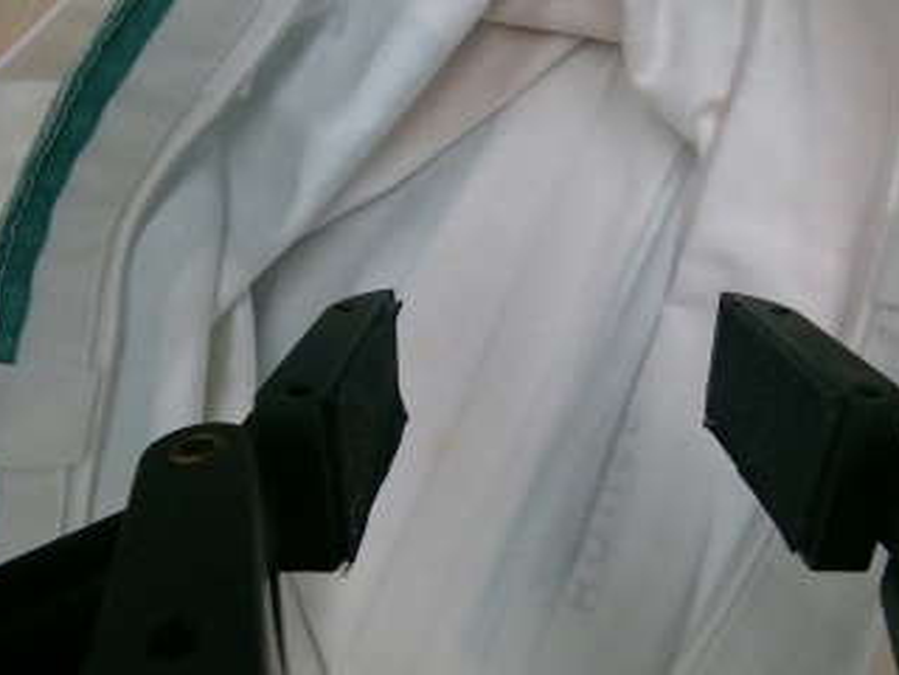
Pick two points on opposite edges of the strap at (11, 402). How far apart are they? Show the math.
True size ≈ 2.3 cm
Opposite edges: (11, 367), (11, 465)
Size in the image = 465 - 367 = 98 px
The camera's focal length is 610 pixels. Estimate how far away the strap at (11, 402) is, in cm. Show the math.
Depth = focal length · true size / size in the image = 610 · 2.3 / 98 = 14.3 cm
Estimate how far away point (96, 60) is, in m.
0.14
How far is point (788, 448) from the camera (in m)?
0.09
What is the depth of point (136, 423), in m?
0.17
